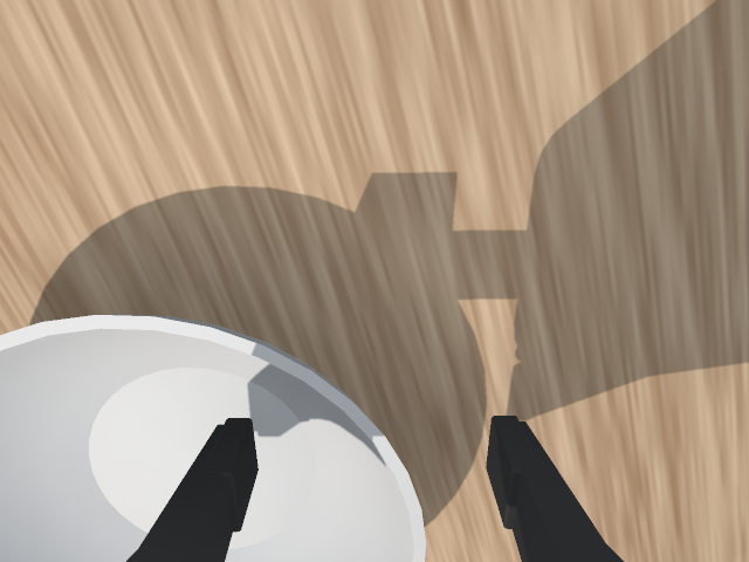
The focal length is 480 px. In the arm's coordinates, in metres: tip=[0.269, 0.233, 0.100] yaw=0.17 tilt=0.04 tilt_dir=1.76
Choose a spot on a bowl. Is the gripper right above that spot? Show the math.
Bowl: at (150, 420)
Spot straight below the gripper: (372, 412)
Offset right in the image ≈ -0.064 m
Offset up in the image ≈ 0.001 m
Image right, in the arm's axes = (cos(yaw), sin(yaw)) = (cos(0.17), sin(0.17)) = (0.986, 0.169)
Image up, in the arm's axes = (-sin(yaw), cos(yaw)) = (-0.169, 0.986)
Move = offset right * image right + offset up * image up = -0.064 * (0.986, 0.169) + 0.001 * (-0.169, 0.986) = (-0.063, -0.010) m
New position = tip + move = (0.269, 0.233) + (-0.063, -0.010) = (0.206, 0.223) m
Length of the move = sqrt((-0.063)^2 + (-0.010)^2) = 0.064 m
Lined up (within 0.02 m)? 0.064 >= 0.02, so no
